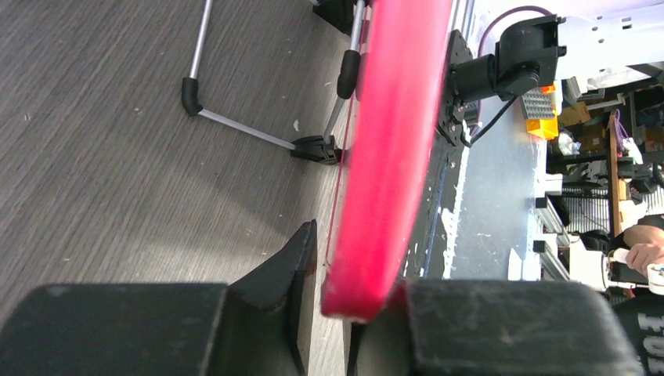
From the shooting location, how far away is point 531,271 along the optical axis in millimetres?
763

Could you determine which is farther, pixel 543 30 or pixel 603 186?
pixel 603 186

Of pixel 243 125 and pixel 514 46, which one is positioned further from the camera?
pixel 514 46

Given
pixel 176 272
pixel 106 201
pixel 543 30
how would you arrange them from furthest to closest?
1. pixel 543 30
2. pixel 176 272
3. pixel 106 201

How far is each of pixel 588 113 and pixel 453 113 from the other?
444.4cm

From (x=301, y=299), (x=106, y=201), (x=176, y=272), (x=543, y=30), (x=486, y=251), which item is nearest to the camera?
(x=301, y=299)

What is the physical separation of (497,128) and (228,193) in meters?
0.61

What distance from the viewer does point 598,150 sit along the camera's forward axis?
11.057 feet

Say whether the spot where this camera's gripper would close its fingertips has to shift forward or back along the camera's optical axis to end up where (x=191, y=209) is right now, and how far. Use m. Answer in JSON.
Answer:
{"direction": "forward", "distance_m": 0.083}

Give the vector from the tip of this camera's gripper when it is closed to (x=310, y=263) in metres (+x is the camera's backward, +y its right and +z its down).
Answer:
(0.039, -0.004, 0.006)

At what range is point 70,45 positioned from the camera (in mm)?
190

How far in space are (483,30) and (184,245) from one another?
0.70 metres

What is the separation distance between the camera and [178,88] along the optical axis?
23.3 centimetres

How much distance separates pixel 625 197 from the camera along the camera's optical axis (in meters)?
2.64

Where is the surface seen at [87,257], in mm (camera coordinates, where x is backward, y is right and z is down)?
(-188, -137, 38)

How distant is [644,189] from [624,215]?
1.426 ft

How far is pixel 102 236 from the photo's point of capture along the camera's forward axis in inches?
7.65

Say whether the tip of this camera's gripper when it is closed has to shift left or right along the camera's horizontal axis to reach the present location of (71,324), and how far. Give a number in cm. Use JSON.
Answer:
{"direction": "left", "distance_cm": 2.2}

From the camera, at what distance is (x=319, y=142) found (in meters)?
0.29

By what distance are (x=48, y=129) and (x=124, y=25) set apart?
81 mm

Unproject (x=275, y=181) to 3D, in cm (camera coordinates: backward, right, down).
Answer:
(-28.5, -4.7, -0.8)

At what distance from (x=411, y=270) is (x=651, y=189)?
3.43 metres

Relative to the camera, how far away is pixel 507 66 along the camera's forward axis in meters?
0.45

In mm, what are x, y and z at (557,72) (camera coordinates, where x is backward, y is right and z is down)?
(-428, 290, -151)

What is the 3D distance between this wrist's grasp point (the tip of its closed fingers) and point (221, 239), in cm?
12.6

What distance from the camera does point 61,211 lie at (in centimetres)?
18.2
